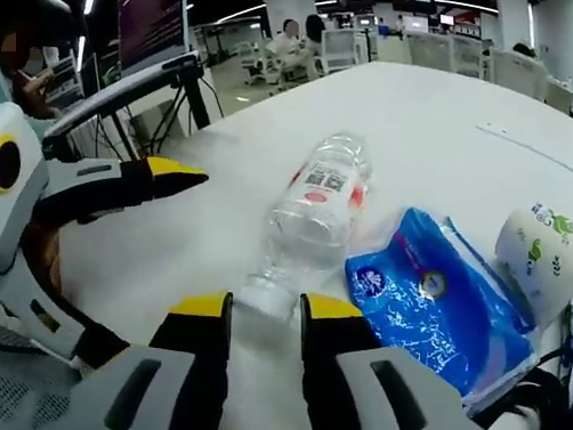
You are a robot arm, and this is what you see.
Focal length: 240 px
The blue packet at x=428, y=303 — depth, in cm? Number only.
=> 11
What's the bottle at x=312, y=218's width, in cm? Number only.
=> 5
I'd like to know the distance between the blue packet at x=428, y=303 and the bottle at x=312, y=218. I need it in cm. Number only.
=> 9
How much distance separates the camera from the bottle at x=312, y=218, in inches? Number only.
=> 5
